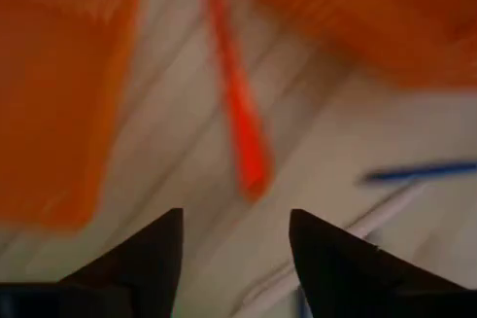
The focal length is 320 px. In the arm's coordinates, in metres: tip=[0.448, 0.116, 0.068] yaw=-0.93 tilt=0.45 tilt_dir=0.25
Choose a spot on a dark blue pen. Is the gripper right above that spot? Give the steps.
Dark blue pen: pixel (432, 170)
Going straight down, the gripper lands at: (209, 213)
Offset right in the picture ~ 0.150 m
Offset up in the picture ~ 0.025 m
Picture right, in the arm's axes = (cos(yaw), sin(yaw)) = (cos(-0.93), sin(-0.93)) = (0.598, -0.802)
Picture up, in the arm's axes = (-sin(yaw), cos(yaw)) = (0.802, 0.598)
Move = offset right * picture right + offset up * picture up = 0.150 * (0.598, -0.802) + 0.025 * (0.802, 0.598) = (0.110, -0.105) m
New position = tip + move = (0.448, 0.116) + (0.110, -0.105) = (0.558, 0.011) m
Length of the move = sqrt(0.110**2 + (-0.105)**2) = 0.152 m
Lined up (within 0.02 m)? 0.152 >= 0.02, so no
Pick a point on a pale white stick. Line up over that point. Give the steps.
Pale white stick: pixel (282, 284)
Going straight down, the gripper lands at: (209, 213)
Offset right in the picture ~ 0.046 m
Offset up in the picture ~ -0.044 m
Picture right, in the arm's axes = (cos(yaw), sin(yaw)) = (cos(-0.93), sin(-0.93)) = (0.598, -0.802)
Picture up, in the arm's axes = (-sin(yaw), cos(yaw)) = (0.802, 0.598)
Move = offset right * picture right + offset up * picture up = 0.046 * (0.598, -0.802) + (-0.044) * (0.802, 0.598) = (-0.008, -0.063) m
New position = tip + move = (0.448, 0.116) + (-0.008, -0.063) = (0.440, 0.053) m
Length of the move = sqrt((-0.008)**2 + (-0.063)**2) = 0.064 m
Lined up to begin with (within 0.02 m)? 0.064 >= 0.02, so no
